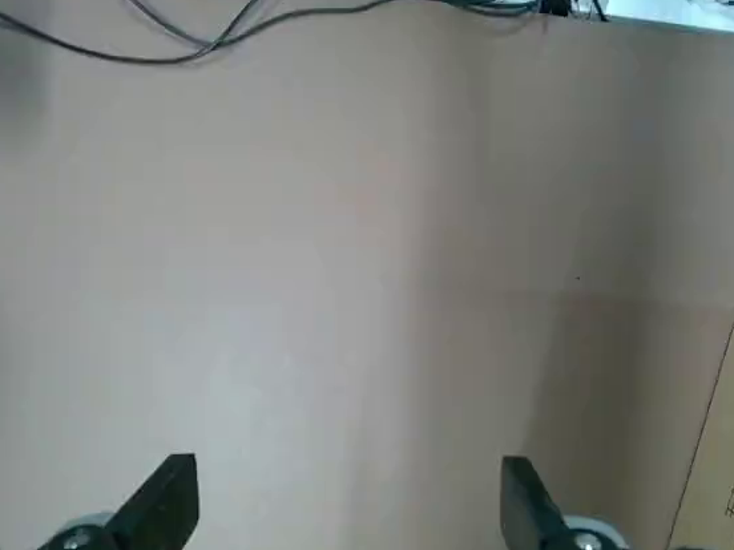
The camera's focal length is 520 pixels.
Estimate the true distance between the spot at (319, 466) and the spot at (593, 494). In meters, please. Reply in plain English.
As the crow flies, the spot at (319, 466) to the spot at (593, 494) is 0.325 m.

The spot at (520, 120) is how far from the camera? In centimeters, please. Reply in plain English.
The estimated depth of the spot at (520, 120) from the camera is 59.4 cm.

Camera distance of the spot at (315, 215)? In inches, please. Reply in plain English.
The spot at (315, 215) sits 23.2 in from the camera.

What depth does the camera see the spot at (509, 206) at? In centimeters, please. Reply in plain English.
The spot at (509, 206) lies at roughly 59.3 cm from the camera.

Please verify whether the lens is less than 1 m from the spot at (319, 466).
Yes

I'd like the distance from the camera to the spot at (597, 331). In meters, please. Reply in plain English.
Seen from the camera, the spot at (597, 331) lies at a depth of 0.592 m.

